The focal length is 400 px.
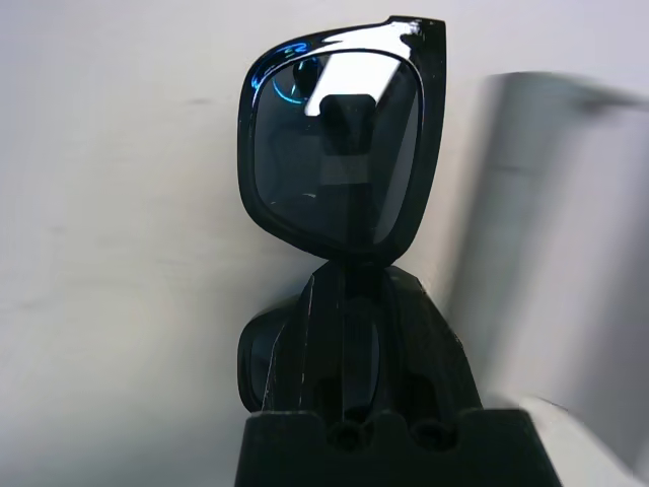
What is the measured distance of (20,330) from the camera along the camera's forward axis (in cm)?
15.3

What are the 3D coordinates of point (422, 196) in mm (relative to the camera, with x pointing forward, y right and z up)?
(113, 29, 13)

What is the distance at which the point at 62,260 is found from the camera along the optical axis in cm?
14.8

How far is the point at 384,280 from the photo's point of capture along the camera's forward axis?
0.111 m

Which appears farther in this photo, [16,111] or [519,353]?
[519,353]

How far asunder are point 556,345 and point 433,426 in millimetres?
186

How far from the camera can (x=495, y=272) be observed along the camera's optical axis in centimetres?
16.9

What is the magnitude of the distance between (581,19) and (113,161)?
192 millimetres

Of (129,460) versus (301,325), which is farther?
(129,460)

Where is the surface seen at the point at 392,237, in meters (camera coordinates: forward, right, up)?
(0.115, 0.021, 0.001)

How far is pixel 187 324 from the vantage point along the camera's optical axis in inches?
6.58

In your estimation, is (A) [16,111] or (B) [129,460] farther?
(B) [129,460]

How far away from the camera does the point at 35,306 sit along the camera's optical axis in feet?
0.496

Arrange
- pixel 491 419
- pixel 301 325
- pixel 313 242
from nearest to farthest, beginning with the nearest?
pixel 491 419 < pixel 301 325 < pixel 313 242

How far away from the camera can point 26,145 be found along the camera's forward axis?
0.134 m

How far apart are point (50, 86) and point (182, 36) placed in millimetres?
46

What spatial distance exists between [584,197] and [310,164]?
0.488ft

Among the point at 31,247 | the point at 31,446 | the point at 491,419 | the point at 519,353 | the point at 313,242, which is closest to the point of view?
the point at 491,419

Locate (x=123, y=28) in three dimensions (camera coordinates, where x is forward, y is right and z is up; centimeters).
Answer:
(12.9, -6.4, 6.9)

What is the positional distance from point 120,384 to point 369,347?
0.377 feet

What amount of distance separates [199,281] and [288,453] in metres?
0.115

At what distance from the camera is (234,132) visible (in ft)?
0.483

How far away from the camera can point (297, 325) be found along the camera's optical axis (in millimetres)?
96
